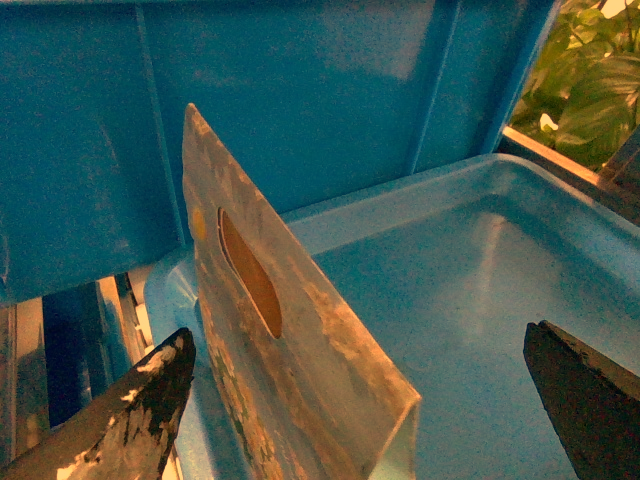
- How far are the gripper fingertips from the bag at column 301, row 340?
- Approx. 0.8 inches
